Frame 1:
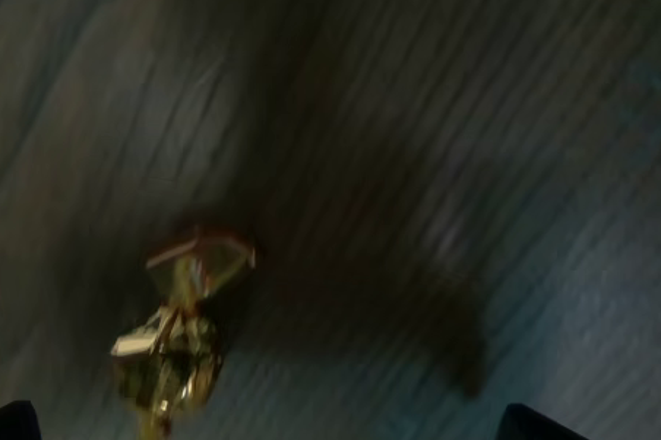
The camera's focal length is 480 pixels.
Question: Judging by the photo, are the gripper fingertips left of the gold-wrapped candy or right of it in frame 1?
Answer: right

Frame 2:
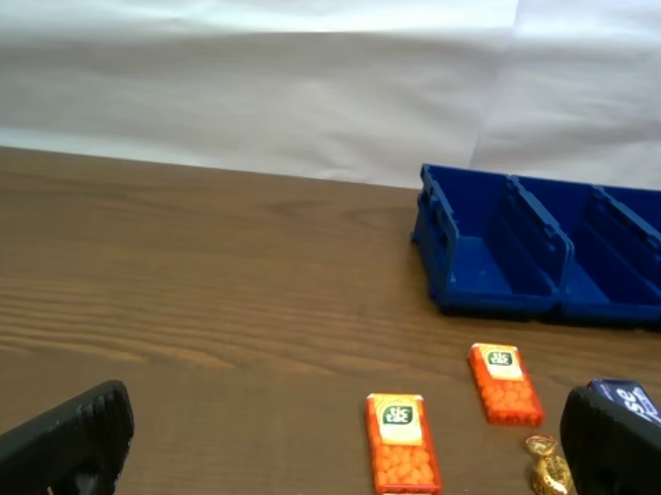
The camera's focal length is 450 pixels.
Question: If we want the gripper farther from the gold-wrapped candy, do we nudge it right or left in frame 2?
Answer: left

